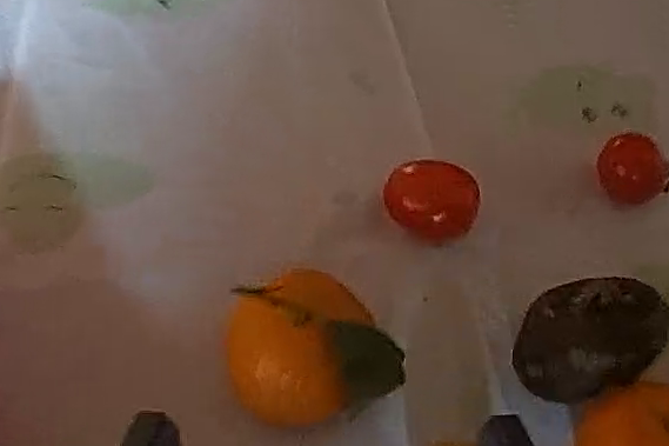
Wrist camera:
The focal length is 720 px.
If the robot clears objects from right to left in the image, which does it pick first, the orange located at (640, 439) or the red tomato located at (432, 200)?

the orange

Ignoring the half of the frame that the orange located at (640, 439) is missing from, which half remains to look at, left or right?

right

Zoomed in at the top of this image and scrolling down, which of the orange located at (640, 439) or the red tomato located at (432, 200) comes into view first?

the red tomato

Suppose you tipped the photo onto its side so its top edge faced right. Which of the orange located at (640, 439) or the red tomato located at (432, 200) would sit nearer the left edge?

the orange

